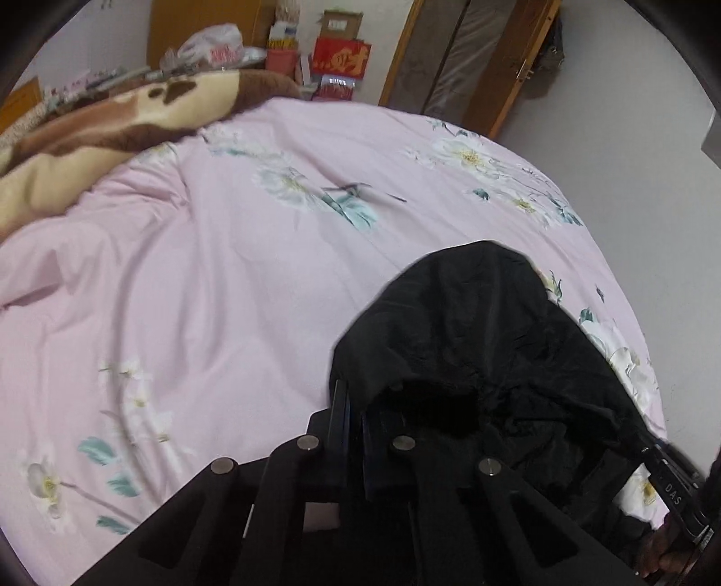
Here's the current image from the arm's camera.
Q1. What's the depth of the pink flowered bedsheet at (225, 279) in this frame?
A1. Around 0.231m.

Q2. i need the depth for point (555, 453)
A2. It's roughly 0.173m from the lens.

Q3. How far away does the black hooded jacket at (486, 351) sit from the point where this was shot?
A3. About 0.202m from the camera.

Q4. Tell me the distance from the viewpoint to point (264, 309).
A4. It's roughly 0.228m from the lens.

